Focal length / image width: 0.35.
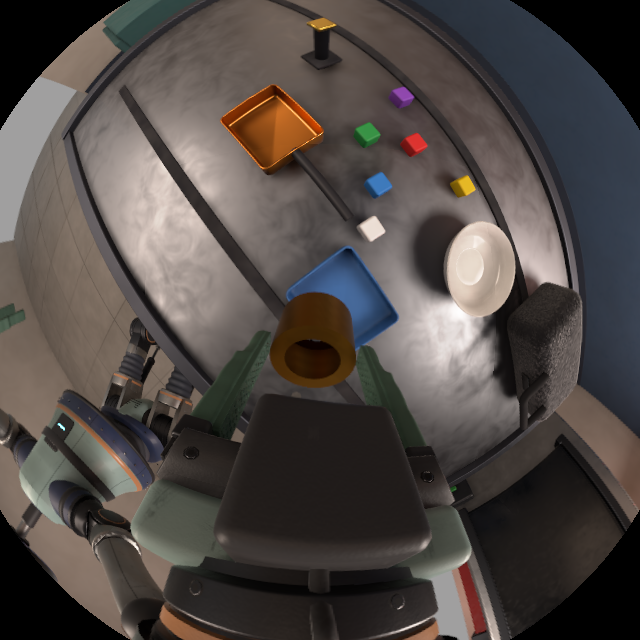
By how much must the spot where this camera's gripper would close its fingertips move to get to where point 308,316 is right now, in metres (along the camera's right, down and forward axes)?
(-0.004, -0.024, -0.005)

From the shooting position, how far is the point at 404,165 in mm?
285

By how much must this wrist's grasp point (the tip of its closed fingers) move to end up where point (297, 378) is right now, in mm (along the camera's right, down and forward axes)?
(-15, 28, 18)

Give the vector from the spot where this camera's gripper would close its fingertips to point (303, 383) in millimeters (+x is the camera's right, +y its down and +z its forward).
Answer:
(-10, 33, 21)

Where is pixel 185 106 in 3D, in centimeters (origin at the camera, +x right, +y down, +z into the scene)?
(-25.9, -41.2, 23.3)

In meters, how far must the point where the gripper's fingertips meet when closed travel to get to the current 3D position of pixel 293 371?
0.046

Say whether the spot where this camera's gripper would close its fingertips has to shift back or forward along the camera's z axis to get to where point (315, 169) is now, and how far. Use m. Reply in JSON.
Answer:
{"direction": "forward", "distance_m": 0.097}

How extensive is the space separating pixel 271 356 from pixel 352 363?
0.209ft

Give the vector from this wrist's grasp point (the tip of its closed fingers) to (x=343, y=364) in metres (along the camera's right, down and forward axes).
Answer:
(0.023, 0.013, 0.005)

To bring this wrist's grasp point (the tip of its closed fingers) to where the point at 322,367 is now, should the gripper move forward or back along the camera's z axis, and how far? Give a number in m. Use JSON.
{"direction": "forward", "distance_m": 0.044}

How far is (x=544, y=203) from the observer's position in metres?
0.277

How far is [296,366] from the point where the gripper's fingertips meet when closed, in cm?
4.8

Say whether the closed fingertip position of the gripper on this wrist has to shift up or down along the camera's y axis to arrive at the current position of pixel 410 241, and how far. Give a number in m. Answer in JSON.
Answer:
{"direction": "up", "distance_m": 0.148}

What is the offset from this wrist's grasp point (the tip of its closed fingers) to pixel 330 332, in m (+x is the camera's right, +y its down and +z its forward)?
(0.011, -0.013, -0.012)

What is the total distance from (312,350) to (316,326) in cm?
8.3

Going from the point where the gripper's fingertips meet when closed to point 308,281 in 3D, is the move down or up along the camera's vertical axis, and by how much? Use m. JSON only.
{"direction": "up", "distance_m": 0.082}

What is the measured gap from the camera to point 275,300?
351 millimetres

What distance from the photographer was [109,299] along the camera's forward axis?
3.767 feet

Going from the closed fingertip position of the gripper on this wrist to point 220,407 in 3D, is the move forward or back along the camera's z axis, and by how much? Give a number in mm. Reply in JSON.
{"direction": "back", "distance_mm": 88}

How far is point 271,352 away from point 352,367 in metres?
0.065
